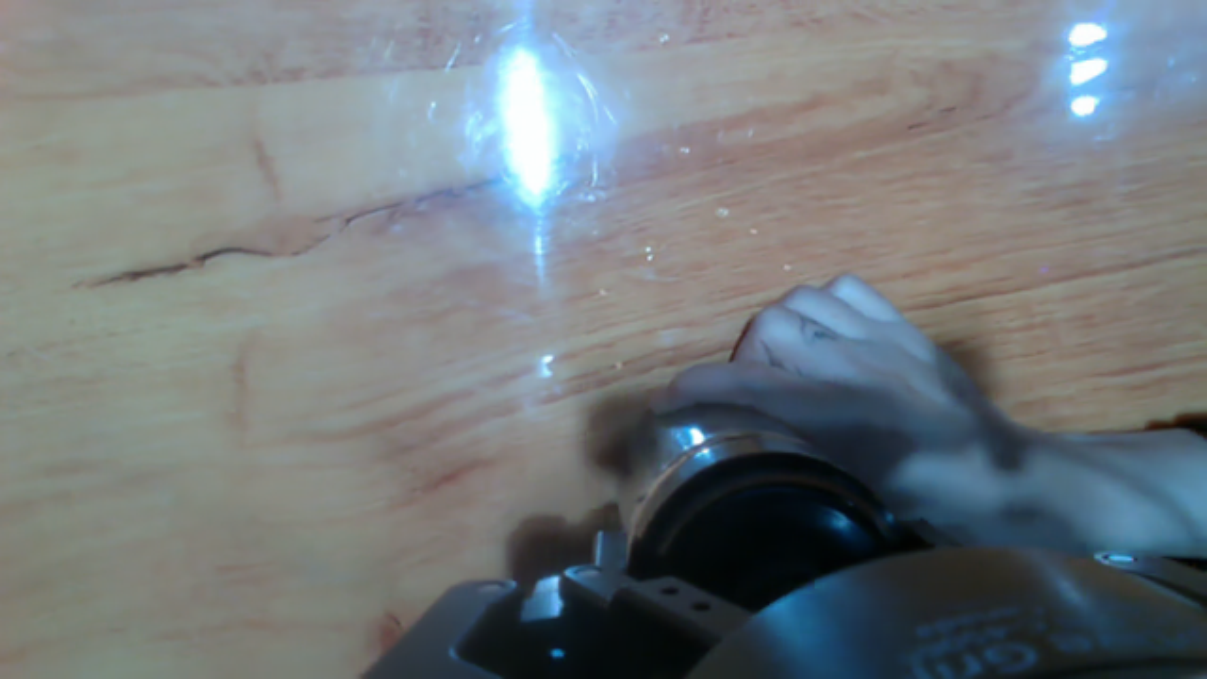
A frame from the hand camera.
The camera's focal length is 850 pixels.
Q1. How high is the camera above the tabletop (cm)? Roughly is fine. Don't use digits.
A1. Twenty-nine centimetres.

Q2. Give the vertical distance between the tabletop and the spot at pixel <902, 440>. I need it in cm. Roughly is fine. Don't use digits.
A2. Five centimetres.

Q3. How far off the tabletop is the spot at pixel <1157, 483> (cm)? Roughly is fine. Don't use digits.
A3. Five centimetres.

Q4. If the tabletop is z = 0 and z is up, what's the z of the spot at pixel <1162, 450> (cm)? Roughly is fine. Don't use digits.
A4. Three centimetres.

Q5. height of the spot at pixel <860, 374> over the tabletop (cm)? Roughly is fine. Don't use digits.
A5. Four centimetres.

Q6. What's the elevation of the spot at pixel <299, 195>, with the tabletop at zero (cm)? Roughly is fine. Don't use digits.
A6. Zero centimetres.

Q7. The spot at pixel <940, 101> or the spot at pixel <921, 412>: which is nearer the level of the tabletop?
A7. The spot at pixel <940, 101>.

